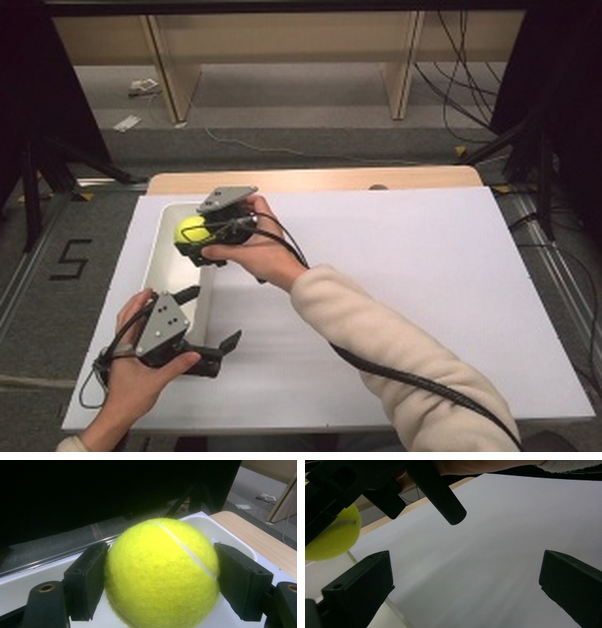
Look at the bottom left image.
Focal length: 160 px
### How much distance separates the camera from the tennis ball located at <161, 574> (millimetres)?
63 millimetres.

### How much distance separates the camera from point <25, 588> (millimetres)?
162 millimetres.

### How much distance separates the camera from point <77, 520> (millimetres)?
1115 millimetres.

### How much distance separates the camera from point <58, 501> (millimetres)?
948 millimetres.

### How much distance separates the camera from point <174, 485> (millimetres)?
1243 millimetres.

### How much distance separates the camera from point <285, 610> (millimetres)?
48 millimetres.

